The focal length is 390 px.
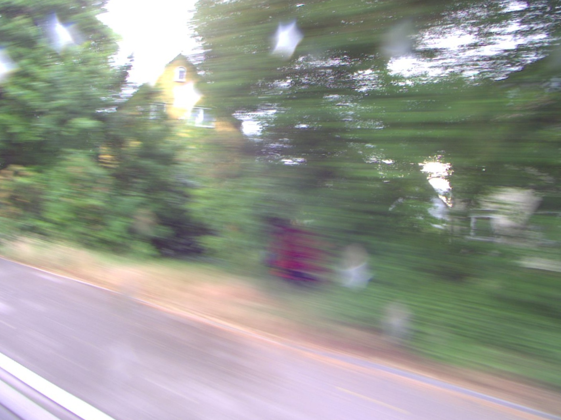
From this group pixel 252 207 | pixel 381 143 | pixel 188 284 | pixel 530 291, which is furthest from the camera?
pixel 252 207

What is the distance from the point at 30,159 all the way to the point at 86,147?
2582 mm

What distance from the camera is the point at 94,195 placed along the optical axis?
29.3 feet

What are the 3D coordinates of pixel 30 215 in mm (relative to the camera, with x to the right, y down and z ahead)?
(-5790, 118, 8808)

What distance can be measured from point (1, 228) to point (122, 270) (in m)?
3.66

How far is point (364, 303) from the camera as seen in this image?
15.1 ft

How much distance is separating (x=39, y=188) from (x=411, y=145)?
8855 mm

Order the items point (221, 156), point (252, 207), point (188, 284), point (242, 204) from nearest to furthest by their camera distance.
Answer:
1. point (221, 156)
2. point (188, 284)
3. point (252, 207)
4. point (242, 204)

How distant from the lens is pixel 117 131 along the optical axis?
10.7 metres

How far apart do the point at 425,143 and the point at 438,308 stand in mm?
1787

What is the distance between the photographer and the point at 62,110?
30.9 feet

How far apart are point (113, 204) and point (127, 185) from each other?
186 centimetres

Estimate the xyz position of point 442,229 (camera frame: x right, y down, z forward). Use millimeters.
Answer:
(1884, 226, 4643)

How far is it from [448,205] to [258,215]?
4.50m

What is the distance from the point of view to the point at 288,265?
9345 mm

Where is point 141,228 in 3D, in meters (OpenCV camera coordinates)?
(-3.69, 0.47, 10.20)

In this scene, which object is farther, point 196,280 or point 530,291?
point 196,280

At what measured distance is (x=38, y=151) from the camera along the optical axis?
34.3ft

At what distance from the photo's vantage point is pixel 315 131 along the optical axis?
4759 mm

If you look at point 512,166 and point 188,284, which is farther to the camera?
point 188,284

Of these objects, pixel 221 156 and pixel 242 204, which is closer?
pixel 221 156

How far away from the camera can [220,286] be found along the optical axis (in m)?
6.54

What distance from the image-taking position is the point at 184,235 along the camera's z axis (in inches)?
657
